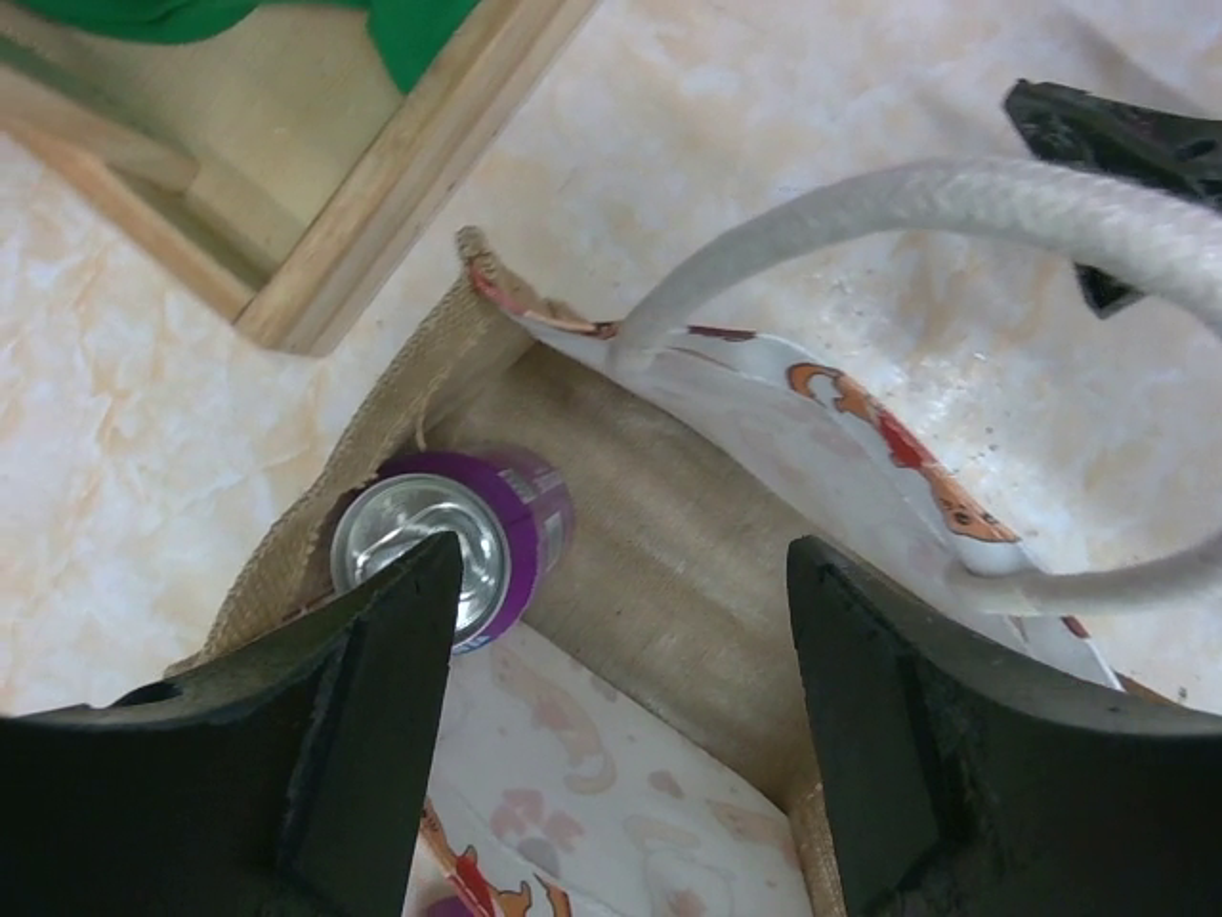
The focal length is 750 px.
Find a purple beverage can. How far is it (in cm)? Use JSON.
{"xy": [506, 505], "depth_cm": 22.7}
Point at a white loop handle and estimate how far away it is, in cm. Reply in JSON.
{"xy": [1159, 243], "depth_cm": 8.2}
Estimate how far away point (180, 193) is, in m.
0.326
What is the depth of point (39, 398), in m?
0.348
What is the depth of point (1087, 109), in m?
0.213
